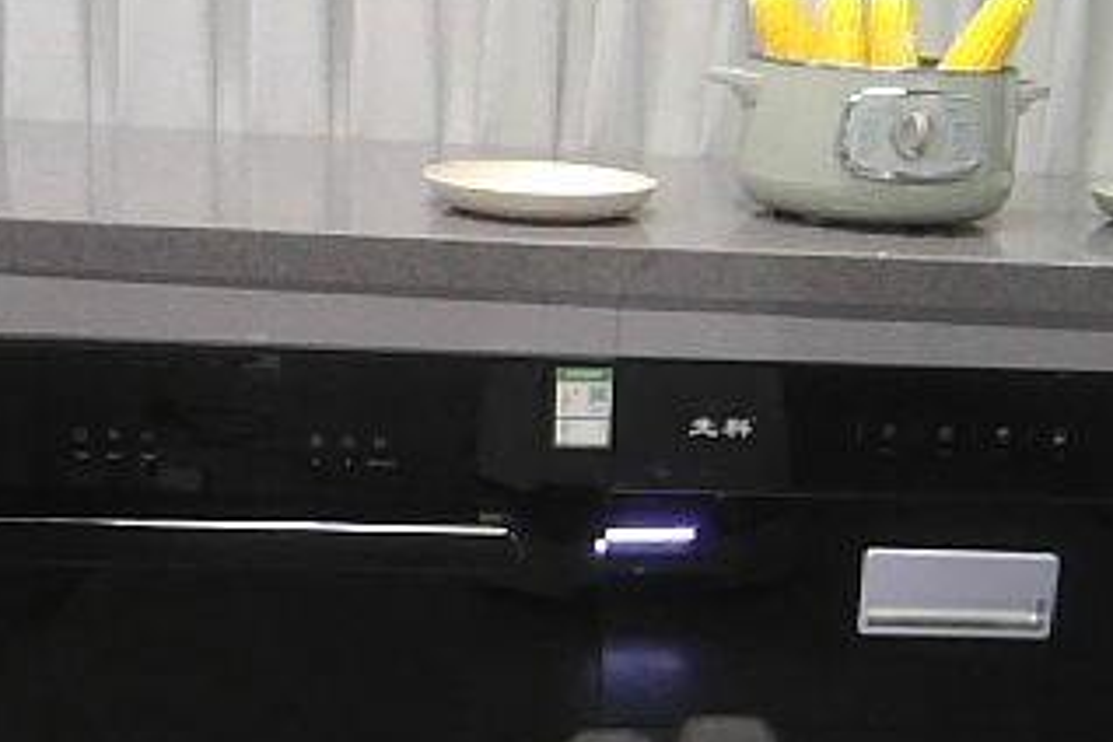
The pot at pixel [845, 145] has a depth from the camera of 4.6 feet.
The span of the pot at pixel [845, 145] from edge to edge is 0.4 feet.
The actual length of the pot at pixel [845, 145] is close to 0.7 feet.
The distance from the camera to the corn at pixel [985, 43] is 4.9 feet.
